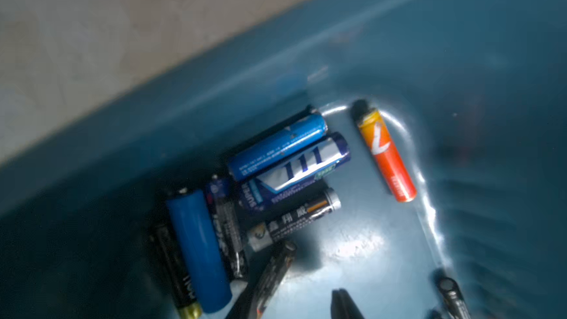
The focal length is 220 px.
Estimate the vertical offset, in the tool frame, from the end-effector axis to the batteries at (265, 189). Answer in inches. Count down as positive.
-1.8
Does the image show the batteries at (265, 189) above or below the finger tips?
above
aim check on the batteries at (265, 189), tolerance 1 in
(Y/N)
N
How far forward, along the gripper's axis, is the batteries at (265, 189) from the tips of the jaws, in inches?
0.4
